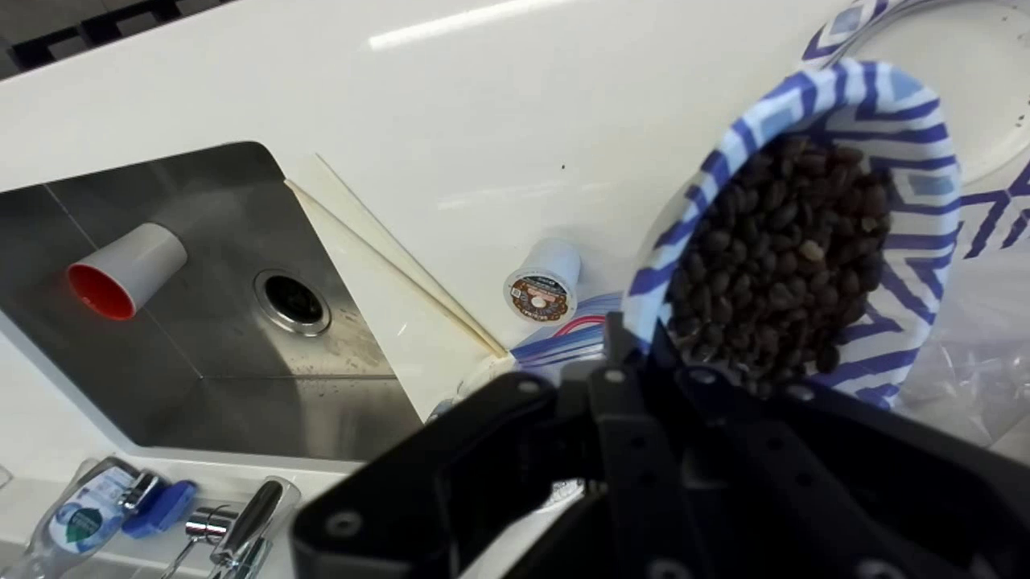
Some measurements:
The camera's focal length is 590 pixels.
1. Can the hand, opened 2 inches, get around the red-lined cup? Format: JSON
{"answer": false}
